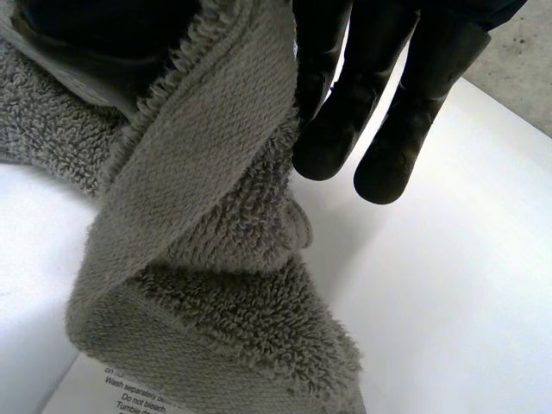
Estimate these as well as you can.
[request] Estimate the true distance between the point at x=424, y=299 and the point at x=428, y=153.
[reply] Around 165 mm.
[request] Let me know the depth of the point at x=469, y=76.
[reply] Around 533 mm.
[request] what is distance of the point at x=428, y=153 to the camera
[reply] Around 301 mm.
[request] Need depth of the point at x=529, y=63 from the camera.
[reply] Around 482 mm.
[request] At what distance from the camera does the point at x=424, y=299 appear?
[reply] Around 179 mm.
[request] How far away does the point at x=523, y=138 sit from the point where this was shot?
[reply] Around 438 mm.
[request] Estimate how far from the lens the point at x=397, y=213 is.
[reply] Around 221 mm.
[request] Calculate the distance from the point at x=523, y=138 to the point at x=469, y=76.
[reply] Around 151 mm.
